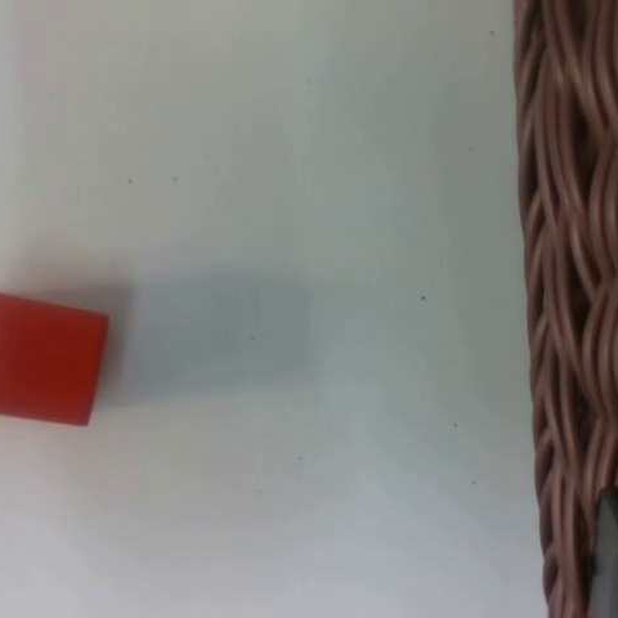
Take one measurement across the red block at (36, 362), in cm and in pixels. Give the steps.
Real span ≈ 3.0 cm
Edges: (26, 417), (49, 303)
Apparent span = √((49 − 26)² + (417 − 303)²) = 116 px
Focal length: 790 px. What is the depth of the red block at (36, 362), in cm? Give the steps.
Distance = focal length × real span ÷ apparent span = 790 × 3.0 ÷ 116 = 20.4 cm
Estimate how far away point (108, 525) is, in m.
0.235
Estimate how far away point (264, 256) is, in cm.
25.9
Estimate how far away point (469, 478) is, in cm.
29.3
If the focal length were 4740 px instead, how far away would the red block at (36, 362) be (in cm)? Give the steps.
Distance = focal length × real span ÷ apparent span = 4740 × 3.0 ÷ 116 = 122.6 cm
